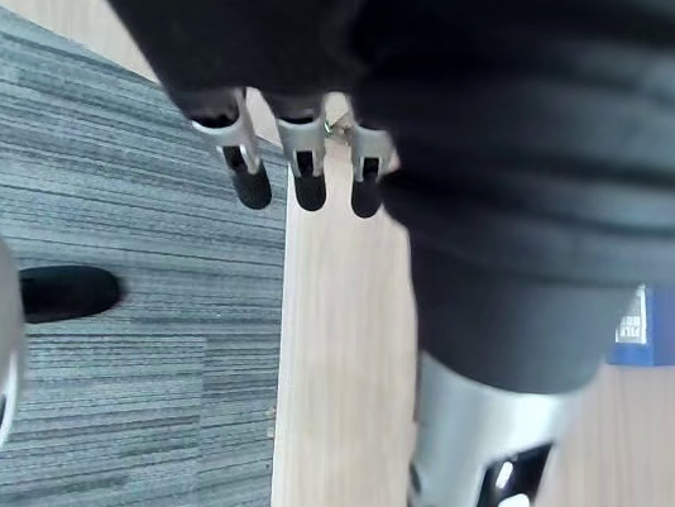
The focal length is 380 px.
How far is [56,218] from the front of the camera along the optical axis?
0.520 metres

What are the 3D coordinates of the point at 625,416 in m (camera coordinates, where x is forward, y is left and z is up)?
(0.314, -0.256, -0.144)

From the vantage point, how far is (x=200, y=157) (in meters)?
0.614

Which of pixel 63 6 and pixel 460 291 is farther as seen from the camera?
pixel 63 6

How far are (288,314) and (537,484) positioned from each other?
22.12 inches

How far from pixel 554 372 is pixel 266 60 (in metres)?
0.073

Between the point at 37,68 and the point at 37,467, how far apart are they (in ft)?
1.639

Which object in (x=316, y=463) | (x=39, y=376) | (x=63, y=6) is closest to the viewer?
(x=63, y=6)

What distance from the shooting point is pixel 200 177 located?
24.03 inches

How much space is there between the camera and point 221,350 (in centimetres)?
59.2

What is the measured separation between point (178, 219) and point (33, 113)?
0.679ft

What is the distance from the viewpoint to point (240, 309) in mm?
612

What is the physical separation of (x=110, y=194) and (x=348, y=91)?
1.882 ft

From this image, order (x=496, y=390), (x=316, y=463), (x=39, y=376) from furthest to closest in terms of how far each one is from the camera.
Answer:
1. (x=316, y=463)
2. (x=39, y=376)
3. (x=496, y=390)

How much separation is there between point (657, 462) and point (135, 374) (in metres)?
0.618

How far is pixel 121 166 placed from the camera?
22.20 inches

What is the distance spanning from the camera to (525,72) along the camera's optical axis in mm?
44

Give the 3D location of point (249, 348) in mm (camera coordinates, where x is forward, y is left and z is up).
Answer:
(611, 139, -151)

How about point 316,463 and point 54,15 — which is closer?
point 54,15

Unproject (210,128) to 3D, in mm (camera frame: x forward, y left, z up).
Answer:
(116, 36, 36)

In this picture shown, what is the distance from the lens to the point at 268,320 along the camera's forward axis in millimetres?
631

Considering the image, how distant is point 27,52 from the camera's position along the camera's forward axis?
53.1cm

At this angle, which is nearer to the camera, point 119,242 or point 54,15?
point 54,15
